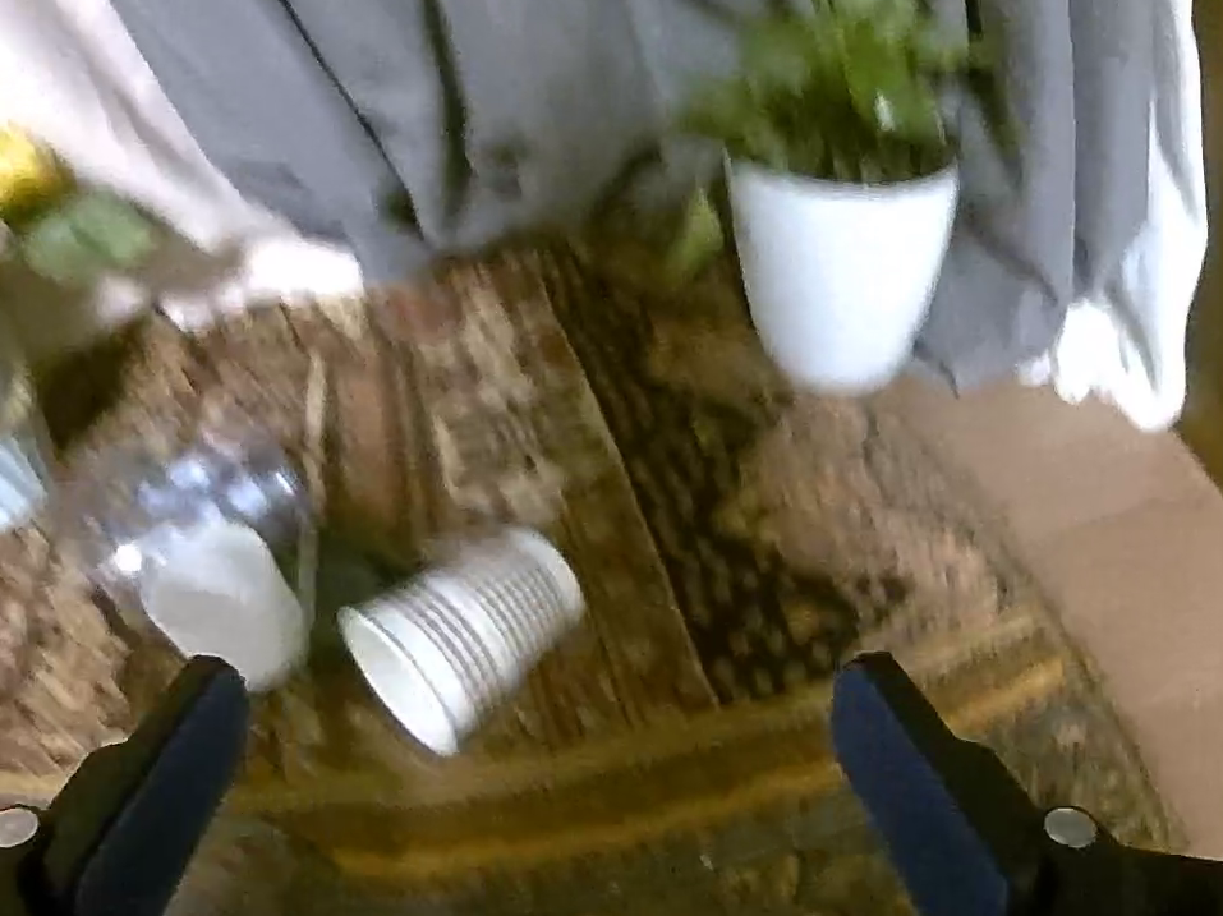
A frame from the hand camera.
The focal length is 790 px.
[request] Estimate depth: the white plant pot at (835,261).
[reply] About 40.7 centimeters from the camera.
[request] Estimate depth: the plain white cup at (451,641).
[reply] About 32.1 centimeters from the camera.
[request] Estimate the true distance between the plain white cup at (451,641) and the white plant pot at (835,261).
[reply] 28.5 centimeters or so.
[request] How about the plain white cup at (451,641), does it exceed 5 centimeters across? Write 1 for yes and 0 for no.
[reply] 1
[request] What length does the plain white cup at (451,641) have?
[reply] Maybe 11.0 centimeters.
